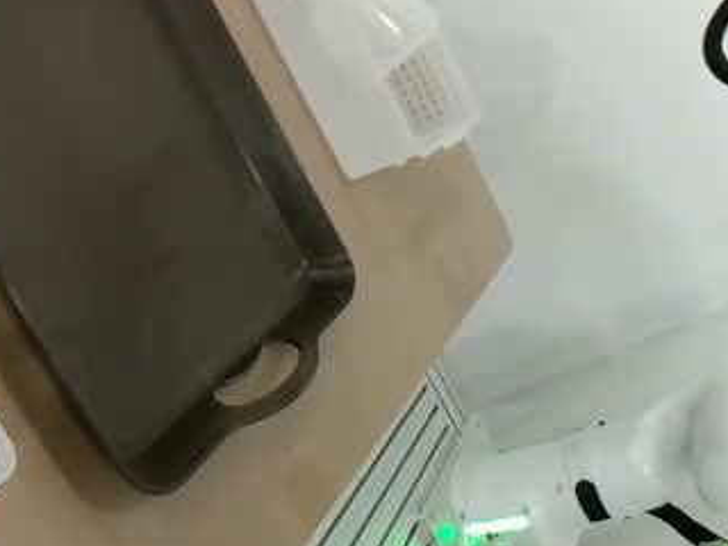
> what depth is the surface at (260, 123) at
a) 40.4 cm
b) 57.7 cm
b
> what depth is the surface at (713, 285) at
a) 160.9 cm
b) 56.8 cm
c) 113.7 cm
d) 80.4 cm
a
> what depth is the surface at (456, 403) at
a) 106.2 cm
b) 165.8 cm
a
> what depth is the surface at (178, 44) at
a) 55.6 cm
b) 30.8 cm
a
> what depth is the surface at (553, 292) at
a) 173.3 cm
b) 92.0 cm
a
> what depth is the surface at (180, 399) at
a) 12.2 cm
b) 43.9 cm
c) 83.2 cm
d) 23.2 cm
b
